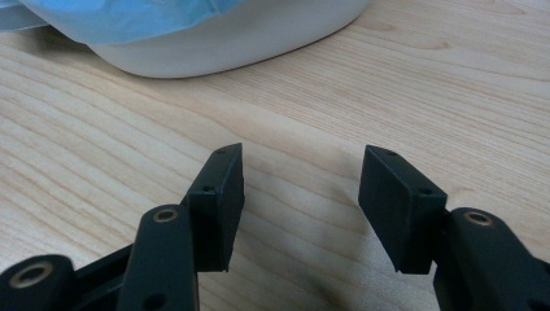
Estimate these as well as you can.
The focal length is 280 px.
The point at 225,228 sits 7.1 centimetres from the camera.
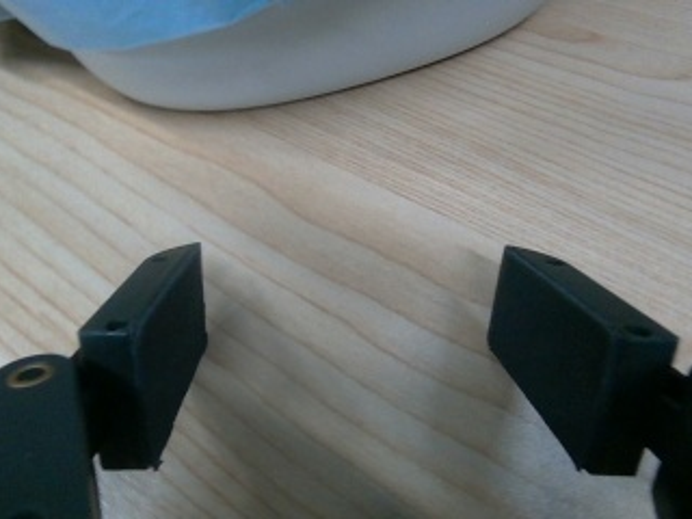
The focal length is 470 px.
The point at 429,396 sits 10.3 centimetres from the camera.
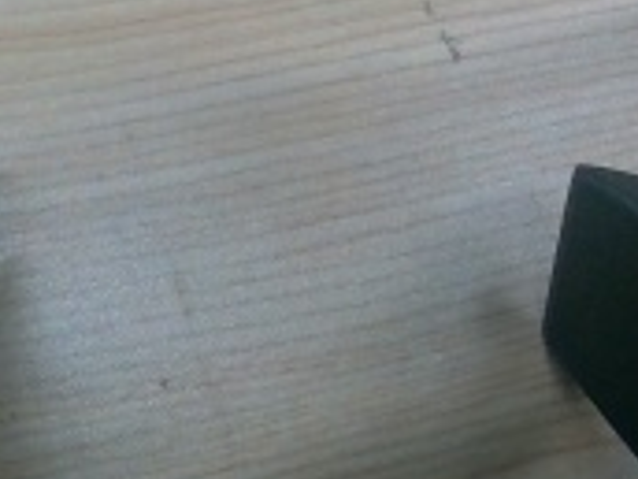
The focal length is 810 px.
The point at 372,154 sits 11.9 centimetres from the camera.
